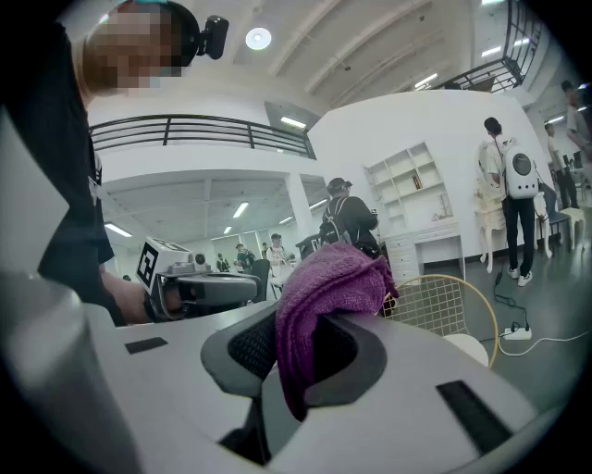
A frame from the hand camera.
**Depth check: is point [203, 173] in front of the purple cloth at [324, 297] from the camera's point of view? Answer yes or no.**
no

**From where this photo was taken, how far away is point [208, 274]?**
0.20 meters

**If I drew a straight line from point [203, 173] to point [198, 165], how long would it be?**
0.16 meters

**Is point [198, 165] farther from the camera than point [228, 186]? Answer yes or no.**
no

**Quick one: depth of point [241, 167]?**
2.04 meters

